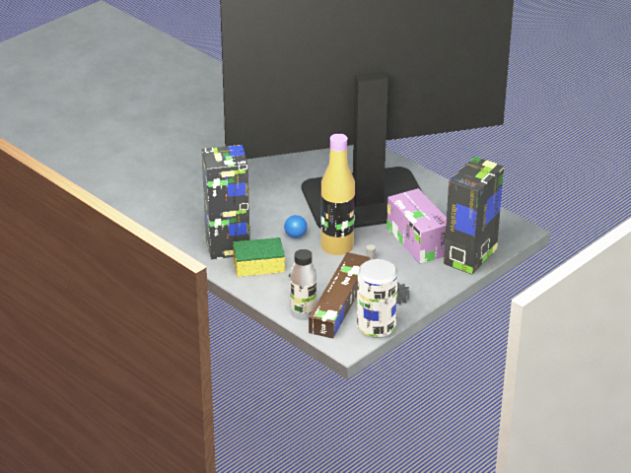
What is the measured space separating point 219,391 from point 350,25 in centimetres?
140.3

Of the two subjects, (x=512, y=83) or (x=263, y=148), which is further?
(x=512, y=83)

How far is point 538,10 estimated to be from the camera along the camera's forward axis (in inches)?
220.11

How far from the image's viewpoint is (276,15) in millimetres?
2766

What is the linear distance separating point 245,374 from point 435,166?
3.585 feet

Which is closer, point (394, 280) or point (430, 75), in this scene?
point (394, 280)

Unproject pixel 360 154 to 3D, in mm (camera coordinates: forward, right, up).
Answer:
(2945, 82, 151)

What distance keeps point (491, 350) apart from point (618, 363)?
1512 mm

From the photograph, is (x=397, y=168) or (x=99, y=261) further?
(x=397, y=168)

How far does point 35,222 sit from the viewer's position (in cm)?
251.8

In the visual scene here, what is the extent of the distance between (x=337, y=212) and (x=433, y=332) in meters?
1.358

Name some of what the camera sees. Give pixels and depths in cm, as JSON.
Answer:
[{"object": "bottle", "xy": [303, 285], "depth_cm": 270.7}]

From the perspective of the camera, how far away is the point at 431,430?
3848 millimetres

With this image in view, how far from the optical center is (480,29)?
288.5cm

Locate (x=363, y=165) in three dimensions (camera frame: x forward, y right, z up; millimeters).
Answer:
(2961, 88, 132)

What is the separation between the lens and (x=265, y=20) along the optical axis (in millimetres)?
2766

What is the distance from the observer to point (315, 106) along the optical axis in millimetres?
2893

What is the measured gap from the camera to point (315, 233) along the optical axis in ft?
9.710
